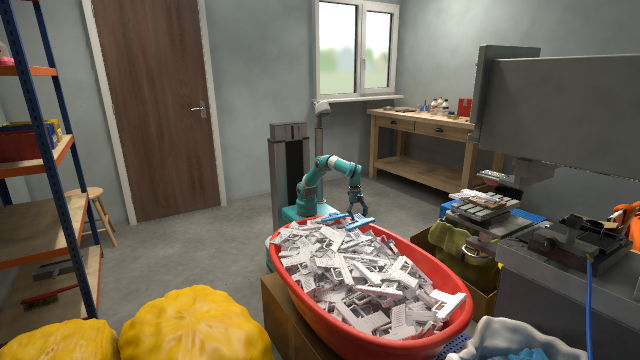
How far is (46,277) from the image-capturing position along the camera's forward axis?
6.791ft

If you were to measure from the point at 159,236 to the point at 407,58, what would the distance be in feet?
11.45

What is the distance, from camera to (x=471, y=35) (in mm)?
3370

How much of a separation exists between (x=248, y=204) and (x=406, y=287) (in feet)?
8.07

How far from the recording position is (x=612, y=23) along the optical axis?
242.3 centimetres

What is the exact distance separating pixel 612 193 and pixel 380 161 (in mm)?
2217

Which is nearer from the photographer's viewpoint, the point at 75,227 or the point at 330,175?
the point at 75,227

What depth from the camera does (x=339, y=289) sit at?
48.59 inches

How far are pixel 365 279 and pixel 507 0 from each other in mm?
3074

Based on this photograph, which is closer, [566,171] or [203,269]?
[203,269]

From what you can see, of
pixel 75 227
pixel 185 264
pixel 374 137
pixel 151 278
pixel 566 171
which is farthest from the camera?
pixel 374 137

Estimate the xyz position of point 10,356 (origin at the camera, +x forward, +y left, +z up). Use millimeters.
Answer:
(1164, 1107, -631)

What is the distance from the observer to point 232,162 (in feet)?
11.43

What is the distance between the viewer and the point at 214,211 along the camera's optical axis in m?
3.30

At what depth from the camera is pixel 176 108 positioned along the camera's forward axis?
2.97 meters

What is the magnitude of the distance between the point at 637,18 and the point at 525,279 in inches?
96.75

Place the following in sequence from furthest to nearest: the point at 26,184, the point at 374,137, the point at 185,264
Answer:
the point at 374,137
the point at 26,184
the point at 185,264

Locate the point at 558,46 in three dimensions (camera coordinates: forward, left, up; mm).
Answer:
(2737, -2007, 1123)

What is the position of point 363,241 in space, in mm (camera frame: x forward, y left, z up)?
(1479, -198, -280)

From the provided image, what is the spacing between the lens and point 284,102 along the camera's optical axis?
11.850 ft

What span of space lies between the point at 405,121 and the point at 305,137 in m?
1.87

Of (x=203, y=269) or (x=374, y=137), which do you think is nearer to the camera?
(x=203, y=269)

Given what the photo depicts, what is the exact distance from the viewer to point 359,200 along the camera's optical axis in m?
1.53
